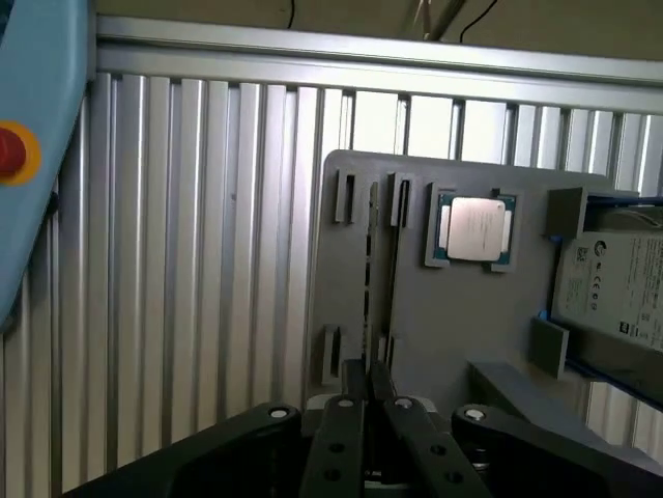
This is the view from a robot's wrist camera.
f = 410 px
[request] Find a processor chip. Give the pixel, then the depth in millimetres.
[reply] (477, 229), 275 mm
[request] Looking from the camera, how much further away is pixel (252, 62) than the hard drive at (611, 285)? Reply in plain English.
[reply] Taking the hard drive at (611, 285) as the reference, pixel (252, 62) is farther away by 45 mm.
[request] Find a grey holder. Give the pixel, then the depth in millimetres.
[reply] (466, 322), 294 mm
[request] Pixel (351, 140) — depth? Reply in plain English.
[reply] Looking through the camera, pixel (351, 140) is about 290 mm away.
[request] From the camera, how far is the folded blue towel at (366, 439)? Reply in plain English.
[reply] I can't see the folded blue towel here.
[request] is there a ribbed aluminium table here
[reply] yes
